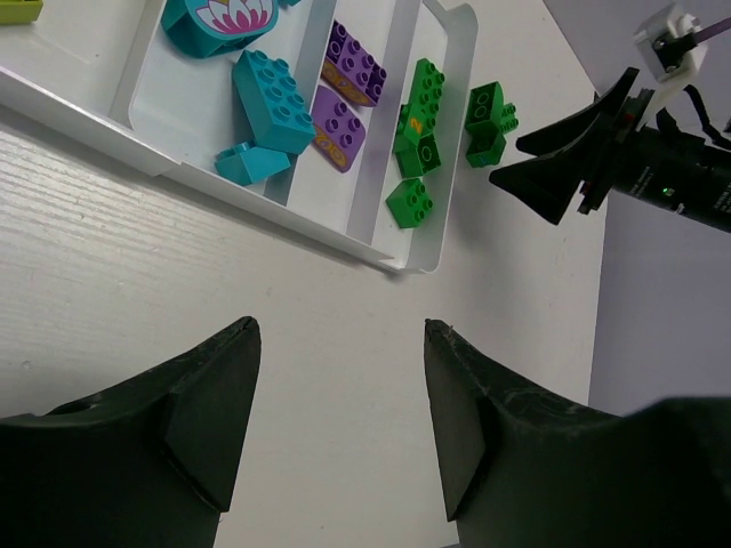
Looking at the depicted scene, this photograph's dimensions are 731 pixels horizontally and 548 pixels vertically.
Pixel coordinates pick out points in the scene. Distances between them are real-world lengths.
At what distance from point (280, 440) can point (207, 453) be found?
0.238 metres

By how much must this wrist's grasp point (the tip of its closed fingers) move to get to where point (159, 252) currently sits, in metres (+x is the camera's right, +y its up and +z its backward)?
(-0.111, 0.032, -0.113)

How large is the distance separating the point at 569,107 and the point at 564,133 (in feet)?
0.969

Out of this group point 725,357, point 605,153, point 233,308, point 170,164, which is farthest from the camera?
point 725,357

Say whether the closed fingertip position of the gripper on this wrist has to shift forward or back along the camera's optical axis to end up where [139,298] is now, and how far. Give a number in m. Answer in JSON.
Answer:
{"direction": "forward", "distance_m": 0.105}

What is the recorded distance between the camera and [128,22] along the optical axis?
24.6cm

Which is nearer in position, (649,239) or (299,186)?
(299,186)

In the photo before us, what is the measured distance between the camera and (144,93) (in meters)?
0.251

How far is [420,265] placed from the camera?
1.314ft

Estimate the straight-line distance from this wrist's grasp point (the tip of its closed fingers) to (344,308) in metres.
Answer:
0.213

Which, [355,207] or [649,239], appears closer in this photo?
[355,207]

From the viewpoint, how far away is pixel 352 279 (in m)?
0.368

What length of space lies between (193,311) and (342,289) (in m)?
0.123

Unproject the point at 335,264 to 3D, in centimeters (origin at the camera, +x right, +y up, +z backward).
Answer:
(-1.7, 1.1, -35.6)

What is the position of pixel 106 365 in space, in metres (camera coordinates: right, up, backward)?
(-0.137, -0.048, -0.243)

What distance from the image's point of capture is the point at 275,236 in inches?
12.50

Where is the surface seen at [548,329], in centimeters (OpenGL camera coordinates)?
(27.0, -7.2, -62.9)

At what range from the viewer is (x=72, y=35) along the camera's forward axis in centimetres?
22.8

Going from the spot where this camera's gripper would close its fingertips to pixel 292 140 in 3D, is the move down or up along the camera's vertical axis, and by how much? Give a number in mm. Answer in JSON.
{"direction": "up", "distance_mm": 100}

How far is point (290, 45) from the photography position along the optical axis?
12.52 inches

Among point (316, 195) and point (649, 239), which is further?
point (649, 239)

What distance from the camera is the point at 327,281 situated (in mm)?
350

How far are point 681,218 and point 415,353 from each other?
63.6cm

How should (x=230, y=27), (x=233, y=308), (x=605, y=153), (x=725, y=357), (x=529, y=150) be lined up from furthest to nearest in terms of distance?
(x=725, y=357) > (x=529, y=150) > (x=605, y=153) > (x=233, y=308) > (x=230, y=27)

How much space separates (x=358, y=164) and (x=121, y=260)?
0.195 meters

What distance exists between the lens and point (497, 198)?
529 millimetres

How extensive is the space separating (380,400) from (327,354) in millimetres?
77
